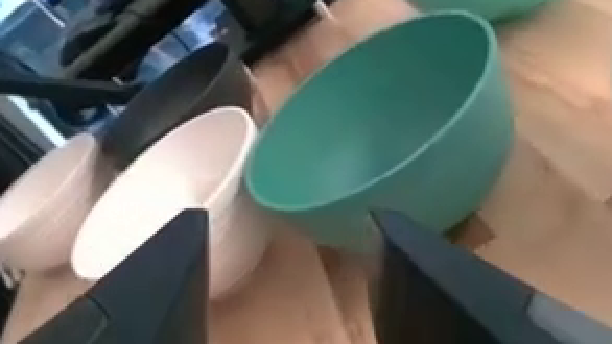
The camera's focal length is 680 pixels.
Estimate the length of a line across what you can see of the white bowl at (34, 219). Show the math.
Actual size ~ 15.1 cm
Edge pixels: (12, 266), (78, 135)
Size in pixels = sqrt((78 - 12)**2 + (266 - 135)**2) = 147 px
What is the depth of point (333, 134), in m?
0.428
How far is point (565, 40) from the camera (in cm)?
41.6
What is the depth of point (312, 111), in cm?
42.8
